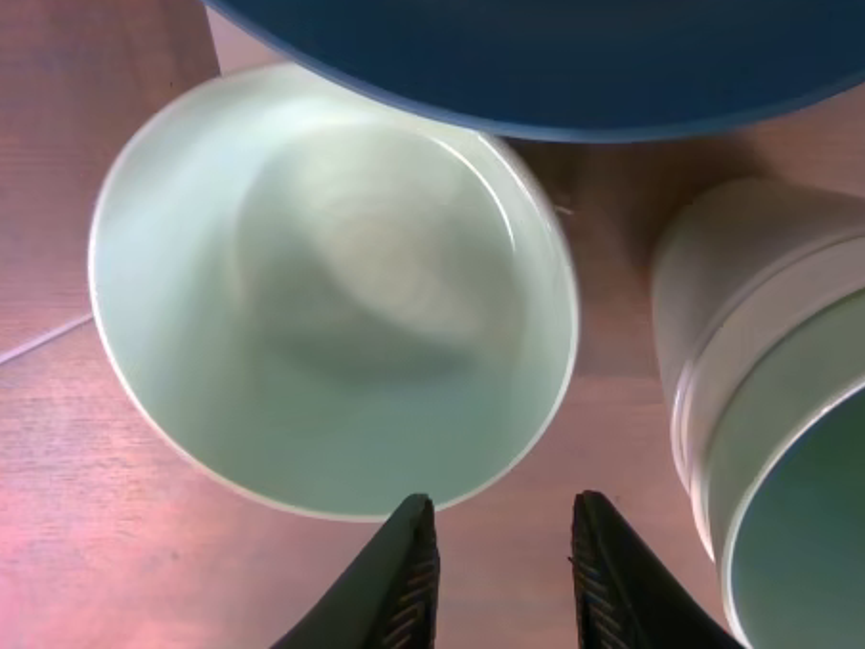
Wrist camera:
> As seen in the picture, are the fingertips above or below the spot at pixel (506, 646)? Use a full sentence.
The fingertips appear above the spot at pixel (506, 646) in the picture.
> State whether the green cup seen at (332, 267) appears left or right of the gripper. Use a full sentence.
With respect to the fingers, the green cup seen at (332, 267) is located on the left.
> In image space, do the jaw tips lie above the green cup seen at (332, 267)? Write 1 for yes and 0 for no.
0.
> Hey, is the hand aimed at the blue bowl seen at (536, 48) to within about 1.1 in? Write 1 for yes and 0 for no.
0
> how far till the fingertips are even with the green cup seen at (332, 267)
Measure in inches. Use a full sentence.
The fingertips would draw even with the green cup seen at (332, 267) after a forward move of 4.8 in.
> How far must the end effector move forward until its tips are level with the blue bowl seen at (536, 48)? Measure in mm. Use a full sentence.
The fingertips would draw even with the blue bowl seen at (536, 48) after a forward move of 69 mm.
